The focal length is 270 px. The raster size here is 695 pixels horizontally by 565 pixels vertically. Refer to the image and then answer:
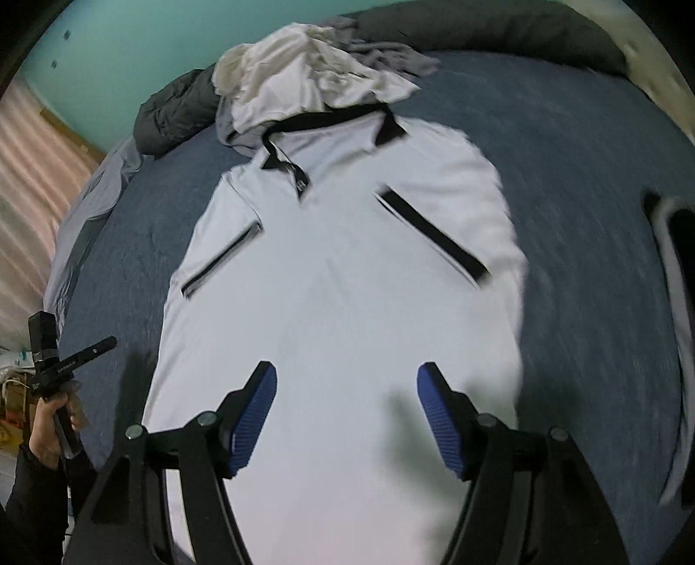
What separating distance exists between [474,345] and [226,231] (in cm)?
32.4

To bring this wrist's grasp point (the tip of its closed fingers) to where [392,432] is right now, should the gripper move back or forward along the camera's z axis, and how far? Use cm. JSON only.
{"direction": "forward", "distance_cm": 5.7}

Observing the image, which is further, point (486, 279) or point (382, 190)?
point (382, 190)

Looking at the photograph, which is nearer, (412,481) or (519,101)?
(412,481)

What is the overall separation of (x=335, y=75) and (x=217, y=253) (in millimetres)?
353

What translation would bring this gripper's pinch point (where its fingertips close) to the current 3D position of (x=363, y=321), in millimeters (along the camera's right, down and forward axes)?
(14, -15, 102)

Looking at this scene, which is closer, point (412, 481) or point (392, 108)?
point (412, 481)

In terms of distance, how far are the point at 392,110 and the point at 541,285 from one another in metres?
0.326

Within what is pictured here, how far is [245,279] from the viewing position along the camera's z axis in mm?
290

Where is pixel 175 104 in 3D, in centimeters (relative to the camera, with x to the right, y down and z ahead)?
(-52.9, -59.7, 54.5)

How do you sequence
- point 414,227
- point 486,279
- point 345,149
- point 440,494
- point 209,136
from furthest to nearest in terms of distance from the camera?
point 209,136, point 345,149, point 414,227, point 486,279, point 440,494

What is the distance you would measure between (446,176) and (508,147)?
12.0cm

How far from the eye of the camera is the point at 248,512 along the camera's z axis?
0.187 meters

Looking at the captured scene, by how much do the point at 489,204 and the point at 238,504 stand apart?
39.4 centimetres

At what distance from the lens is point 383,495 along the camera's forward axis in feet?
0.544

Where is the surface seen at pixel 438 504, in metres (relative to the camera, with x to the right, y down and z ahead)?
(0.070, 0.156, 0.150)

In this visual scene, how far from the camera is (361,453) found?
0.186 m

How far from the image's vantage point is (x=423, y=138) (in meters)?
0.290

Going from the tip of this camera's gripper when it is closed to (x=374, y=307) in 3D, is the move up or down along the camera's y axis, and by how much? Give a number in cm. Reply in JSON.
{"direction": "up", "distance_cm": 2.8}

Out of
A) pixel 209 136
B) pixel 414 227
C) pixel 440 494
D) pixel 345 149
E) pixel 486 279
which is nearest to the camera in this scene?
pixel 440 494

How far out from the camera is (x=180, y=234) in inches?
14.85

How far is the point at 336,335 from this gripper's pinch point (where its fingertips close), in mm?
106

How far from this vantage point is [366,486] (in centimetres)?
17.3

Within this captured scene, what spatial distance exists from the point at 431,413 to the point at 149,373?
0.373 m

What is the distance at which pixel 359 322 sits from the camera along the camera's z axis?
23.2 centimetres

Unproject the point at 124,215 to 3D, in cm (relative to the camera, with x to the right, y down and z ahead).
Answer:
(-66.7, -24.5, 57.6)

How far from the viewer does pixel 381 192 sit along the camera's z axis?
0.910ft
